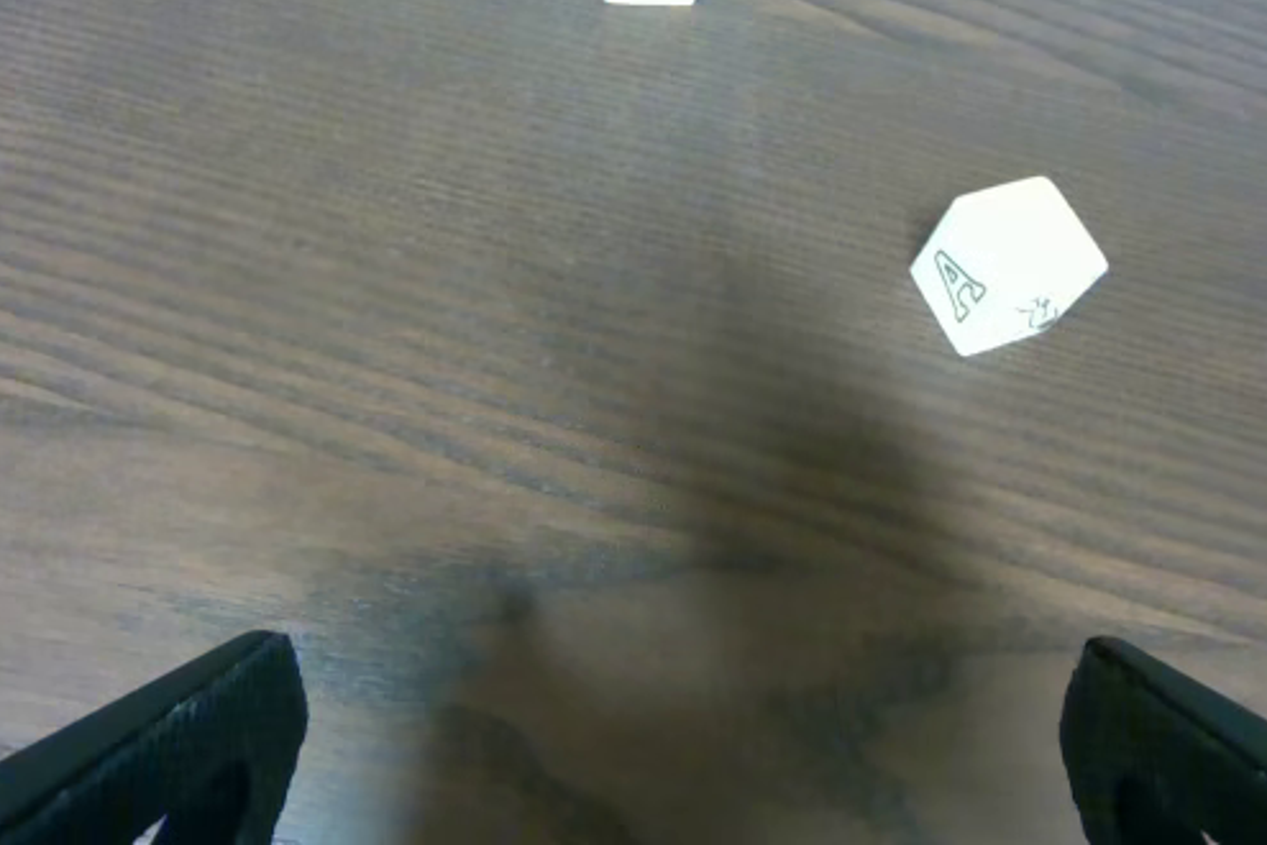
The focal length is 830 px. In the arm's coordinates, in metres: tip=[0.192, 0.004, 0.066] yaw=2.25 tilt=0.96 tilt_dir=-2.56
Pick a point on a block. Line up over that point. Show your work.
Block: at (1009, 265)
Spot straight below the gripper: (616, 744)
Error right in the picture ≈ 0.087 m
Error up in the picture ≈ 0.102 m
Picture right, in the arm's axes = (cos(yaw), sin(yaw)) = (cos(2.25), sin(2.25)) = (-0.628, 0.778)
Picture up, in the arm's axes = (-sin(yaw), cos(yaw)) = (-0.778, -0.628)
Move = error right × picture right + error up × picture up = 0.087 × (-0.628, 0.778) + 0.102 × (-0.778, -0.628) = (-0.134, 0.004) m
Target = tip + move = (0.192, 0.004) + (-0.134, 0.004) = (0.058, 0.008) m
Distance to move = √((-0.134)² + 0.004²) = 0.134 m
Already lined up (within 0.02 m)? 0.134 ≥ 0.02, so no
